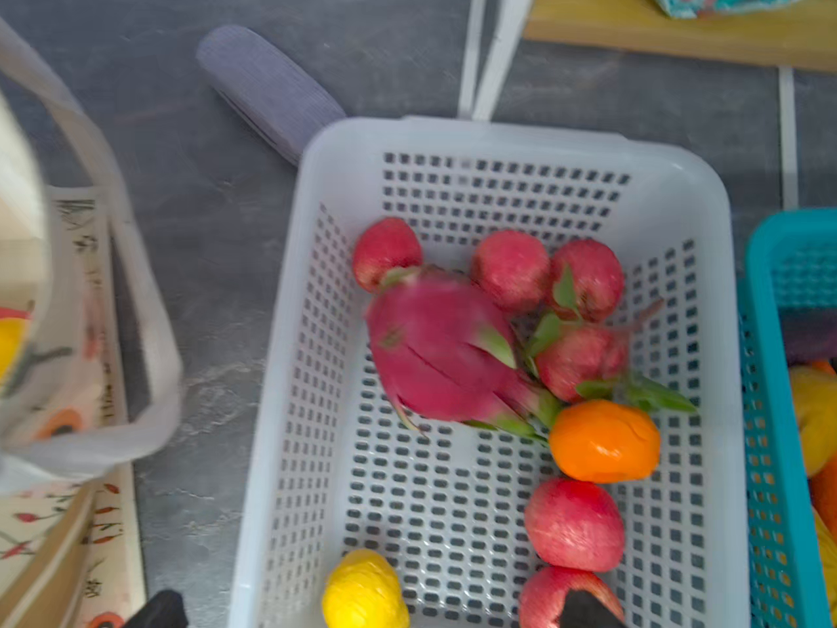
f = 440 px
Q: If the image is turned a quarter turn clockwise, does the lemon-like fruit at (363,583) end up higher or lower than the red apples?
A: Higher.
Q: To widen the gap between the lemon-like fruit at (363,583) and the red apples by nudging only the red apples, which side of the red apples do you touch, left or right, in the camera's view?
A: Left.
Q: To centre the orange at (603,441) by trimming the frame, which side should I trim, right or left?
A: Left.
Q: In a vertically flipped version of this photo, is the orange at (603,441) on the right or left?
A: Right.
